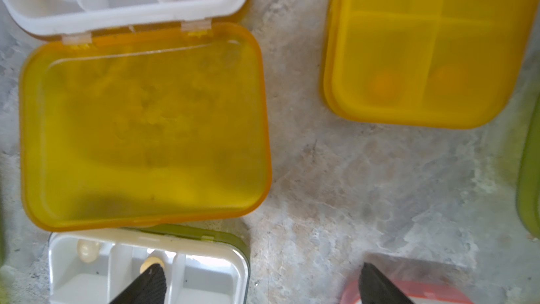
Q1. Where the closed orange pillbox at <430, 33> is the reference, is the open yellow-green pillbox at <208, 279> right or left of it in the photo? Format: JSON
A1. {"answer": "left"}

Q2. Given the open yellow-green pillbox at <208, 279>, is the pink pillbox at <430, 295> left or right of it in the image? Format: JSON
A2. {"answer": "right"}

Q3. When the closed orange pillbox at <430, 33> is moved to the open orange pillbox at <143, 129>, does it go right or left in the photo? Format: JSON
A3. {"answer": "left"}

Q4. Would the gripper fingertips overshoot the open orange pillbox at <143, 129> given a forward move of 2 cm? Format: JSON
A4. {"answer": false}

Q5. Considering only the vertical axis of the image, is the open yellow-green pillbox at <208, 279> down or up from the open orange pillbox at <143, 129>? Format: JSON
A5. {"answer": "down"}

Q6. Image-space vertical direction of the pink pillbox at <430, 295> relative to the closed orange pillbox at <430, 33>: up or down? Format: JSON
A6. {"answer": "down"}

